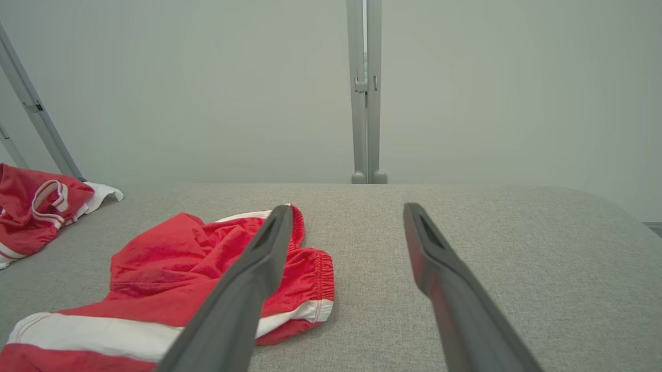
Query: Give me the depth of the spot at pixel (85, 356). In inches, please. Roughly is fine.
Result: 8 inches
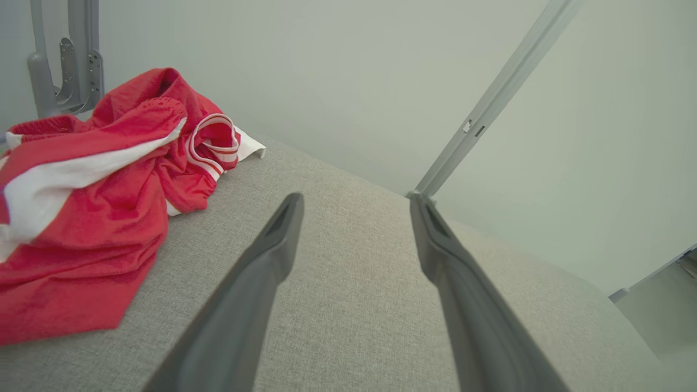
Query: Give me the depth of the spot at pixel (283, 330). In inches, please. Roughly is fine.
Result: 8 inches
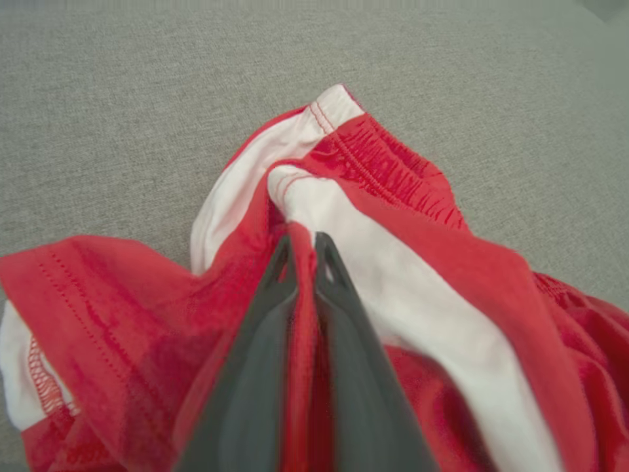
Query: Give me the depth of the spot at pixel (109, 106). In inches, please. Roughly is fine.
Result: 6 inches
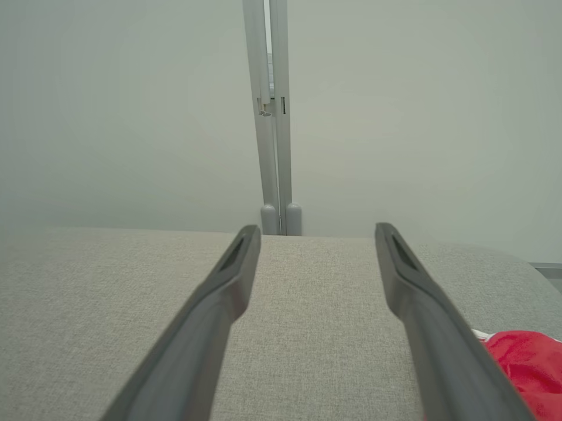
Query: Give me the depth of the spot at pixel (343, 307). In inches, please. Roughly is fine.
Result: 12 inches
